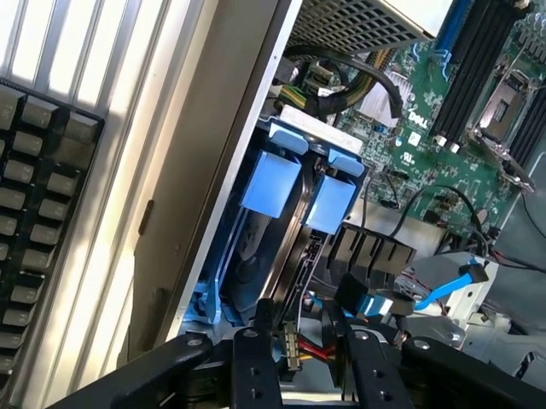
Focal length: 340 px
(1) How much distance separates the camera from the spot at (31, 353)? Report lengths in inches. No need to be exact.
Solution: 11in from the camera.
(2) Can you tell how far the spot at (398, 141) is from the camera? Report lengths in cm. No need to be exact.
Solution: 32cm.
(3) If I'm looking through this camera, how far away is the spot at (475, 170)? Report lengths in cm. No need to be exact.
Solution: Somewhere near 38cm.
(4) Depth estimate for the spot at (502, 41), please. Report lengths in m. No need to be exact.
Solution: Maybe 0.33m.
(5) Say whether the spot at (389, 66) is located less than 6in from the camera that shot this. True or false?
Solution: False
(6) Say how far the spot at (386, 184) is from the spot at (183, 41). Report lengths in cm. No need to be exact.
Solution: That's roughly 22cm.
